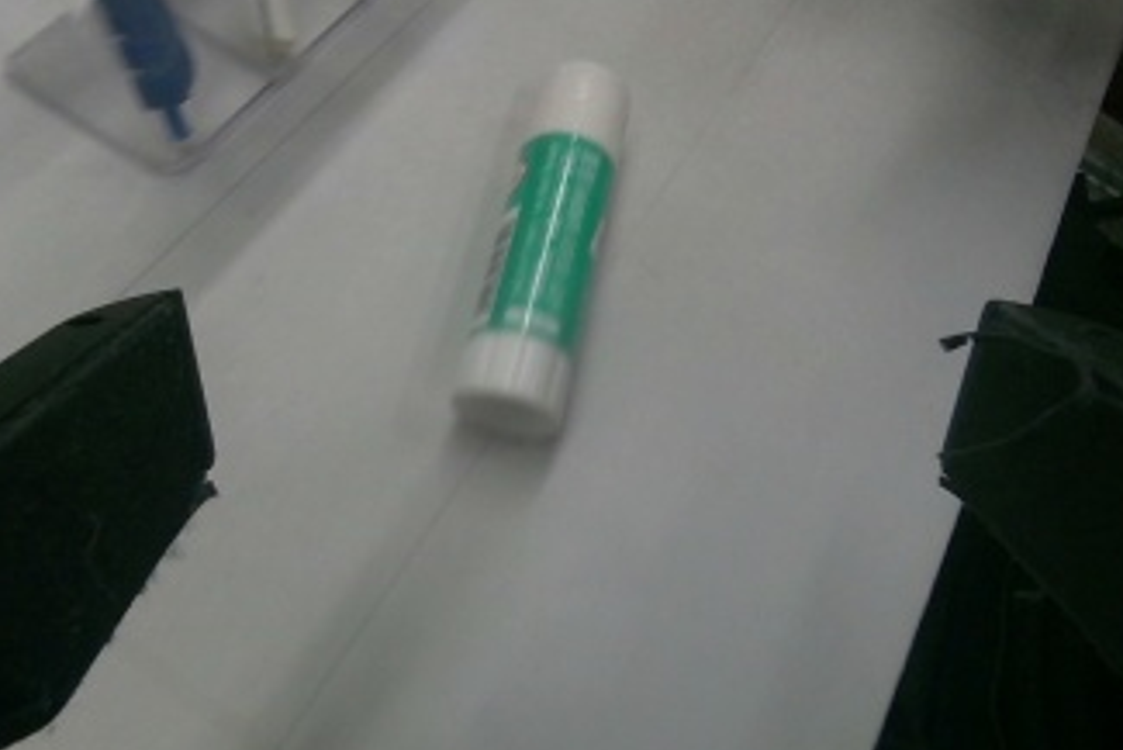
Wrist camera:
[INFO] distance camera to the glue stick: 17.2 cm.
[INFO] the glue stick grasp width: 2.4 cm.
